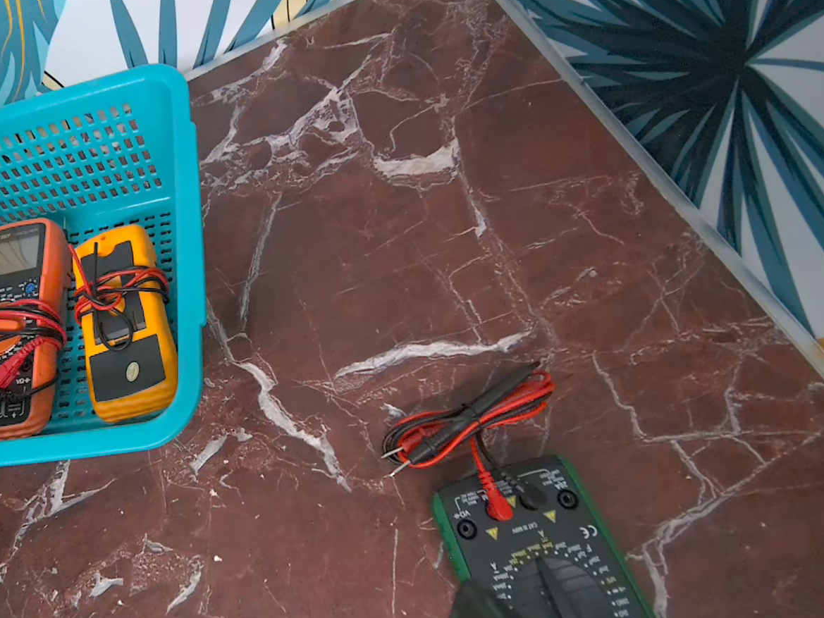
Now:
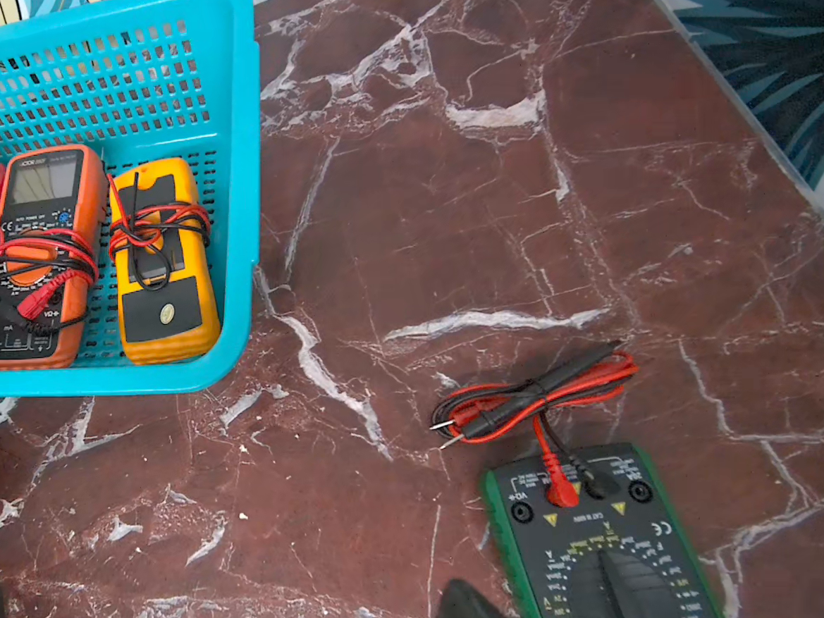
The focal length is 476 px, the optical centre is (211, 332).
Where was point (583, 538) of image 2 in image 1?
[522, 547]
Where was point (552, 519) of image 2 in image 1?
[493, 533]
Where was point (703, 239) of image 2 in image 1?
[604, 262]
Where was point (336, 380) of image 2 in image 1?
[294, 419]
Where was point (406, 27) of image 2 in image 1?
[333, 89]
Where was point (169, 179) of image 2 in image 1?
[127, 245]
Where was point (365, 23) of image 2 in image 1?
[296, 88]
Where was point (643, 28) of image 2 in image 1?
[536, 79]
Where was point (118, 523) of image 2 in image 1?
[100, 578]
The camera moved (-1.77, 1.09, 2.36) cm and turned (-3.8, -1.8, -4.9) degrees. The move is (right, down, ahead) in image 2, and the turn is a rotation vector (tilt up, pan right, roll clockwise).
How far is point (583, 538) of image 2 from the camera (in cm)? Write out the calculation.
Same point in image 1: (522, 547)
Lens distortion: small, but non-square pixels can throw off triangulation
Estimated depth ≈ 24.0 cm
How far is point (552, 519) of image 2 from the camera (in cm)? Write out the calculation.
Same point in image 1: (493, 533)
Lens distortion: small, but non-square pixels can throw off triangulation
Estimated depth ≈ 24.6 cm
